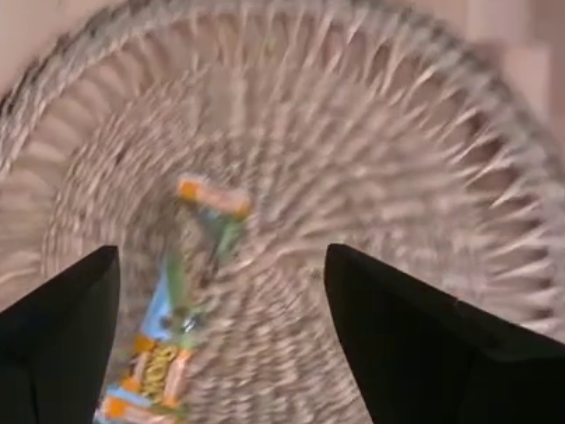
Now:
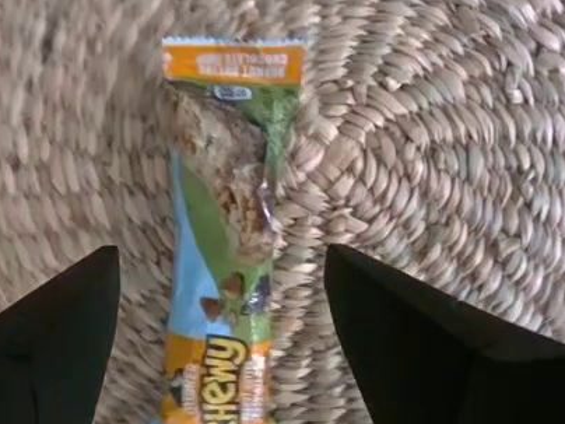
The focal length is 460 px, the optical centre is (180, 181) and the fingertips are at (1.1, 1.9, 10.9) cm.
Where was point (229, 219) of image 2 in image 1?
[187, 277]
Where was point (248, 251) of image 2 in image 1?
[193, 296]
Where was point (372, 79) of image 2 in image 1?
[291, 226]
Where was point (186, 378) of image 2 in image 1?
[140, 359]
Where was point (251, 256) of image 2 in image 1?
[194, 300]
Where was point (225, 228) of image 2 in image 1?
[184, 281]
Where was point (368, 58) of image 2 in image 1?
[291, 214]
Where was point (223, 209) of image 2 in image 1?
[185, 271]
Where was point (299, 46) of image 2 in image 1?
[253, 197]
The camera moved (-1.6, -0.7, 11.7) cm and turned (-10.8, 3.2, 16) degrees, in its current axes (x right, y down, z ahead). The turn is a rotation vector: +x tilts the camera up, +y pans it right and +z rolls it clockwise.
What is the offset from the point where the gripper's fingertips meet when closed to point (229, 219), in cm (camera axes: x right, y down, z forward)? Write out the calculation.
Match in image 1: (187, 277)
Lens distortion: small
Corrected for the turn = (187, 277) rotated by (10.8, -3.2, -16) degrees = (175, 188)
Disparity in x = 175 - 229 = -54 px
Pixels from centre = 175 - 180 = -5 px
Depth = (focal length * move right - pixels from centre * move ahead) / disparity = (460 * (-1.6) - (-5) * 11.7) / (-54) = (-736 - (-58.5)) / (-54) = -677.5 / (-54) = 12.5 cm
Right of the camera = (x - centre x) * depth / focal length = (229 - 180) * 12.5 / 460 = 1.3 cm
Down from the camera = (y - centre y) * depth / focal length = (219 - 181) * 12.5 / 460 = 1.0 cm
Offset = (right, down, depth) - fingertips = (1.3, 1.0, 12.5) - (1.1, 1.9, 10.9) = (0.2, -0.9, 1.6) cm
Between the fingers? no
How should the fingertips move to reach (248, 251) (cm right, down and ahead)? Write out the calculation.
Match in image 1: (193, 296)
Lens distortion: small
Corrected for the turn = (193, 296) rotated by (10.8, -3.2, -16) degrees = (186, 204)
Disparity in x = 186 - 248 = -62 px
Pixels from centre = 186 - 180 = 6 px
Depth = (focal length * move right - pixels from centre * move ahead) / disparity = (460 * (-1.6) - 6 * 11.7) / (-62) = (-736 - 70.2) / (-62) = -806.2 / (-62) = 13.0 cm
Right of the camera = (x - centre x) * depth / focal length = (248 - 180) * 13.0 / 460 = 1.9 cm
Down from the camera = (y - centre y) * depth / focal length = (251 - 181) * 13.0 / 460 = 2.0 cm
Offset = (right, down, depth) - fingertips = (1.9, 2.0, 13.0) - (1.1, 1.9, 10.9) = (0.8, 0.1, 2.1) cm
Between the fingers? no
